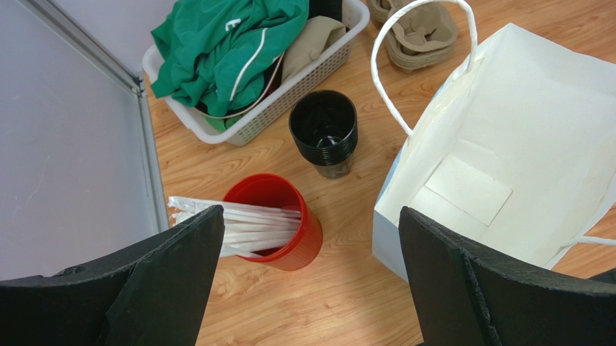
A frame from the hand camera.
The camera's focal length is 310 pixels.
Describe the lidless black cup's position with the gripper's fingertips as the reference point: three values x, y, z in centimetres, camera axes x right, y down, z forward. Answer: (1.8, -10.9, 30.8)
